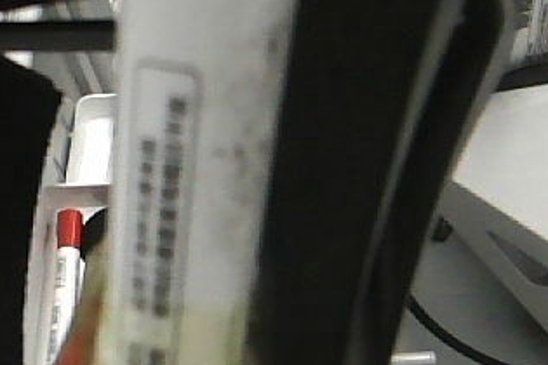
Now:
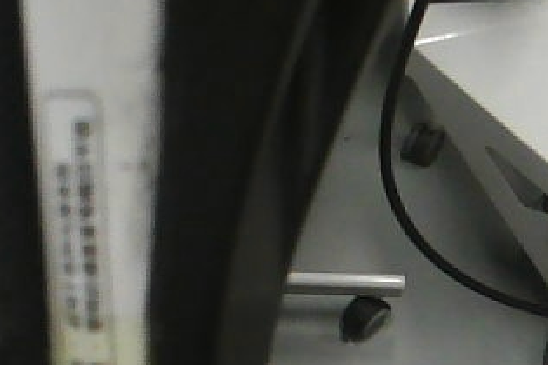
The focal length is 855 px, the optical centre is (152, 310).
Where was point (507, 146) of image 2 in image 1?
[506, 228]
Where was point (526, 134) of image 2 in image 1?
[523, 215]
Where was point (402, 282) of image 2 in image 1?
[433, 359]
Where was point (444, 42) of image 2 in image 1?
hidden
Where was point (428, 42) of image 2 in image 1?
hidden
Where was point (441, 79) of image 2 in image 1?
hidden
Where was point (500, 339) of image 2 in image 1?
out of view
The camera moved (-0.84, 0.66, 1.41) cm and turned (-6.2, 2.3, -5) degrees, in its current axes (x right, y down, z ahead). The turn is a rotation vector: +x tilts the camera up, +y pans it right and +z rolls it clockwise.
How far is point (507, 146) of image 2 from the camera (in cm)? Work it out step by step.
Same point in image 1: (506, 228)
Lens distortion: small
Without the rotation = (506, 228) rotated by (6.2, -2.3, 5) degrees = (481, 165)
Shift in x = 481 - 507 = -26 px
Pixels from centre = 481 - 152 = 329 px
Depth = (focal length * move right - pixels from centre * move ahead) / shift = (855 * (-0.84) - 329 * 1.41) / (-26) = (-718.2 - 463.89) / (-26) = -1182.09 / (-26) = 45.5 cm
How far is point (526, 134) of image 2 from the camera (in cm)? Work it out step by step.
Same point in image 1: (523, 215)
Lens distortion: small
Without the rotation = (523, 215) rotated by (6.2, -2.3, 5) degrees = (499, 154)
Shift in x = 499 - 526 = -27 px
Pixels from centre = 499 - 152 = 347 px
Depth = (focal length * move right - pixels from centre * move ahead) / shift = (855 * (-0.84) - 347 * 1.41) / (-27) = (-718.2 - 489.27) / (-27) = -1207.47 / (-27) = 44.7 cm
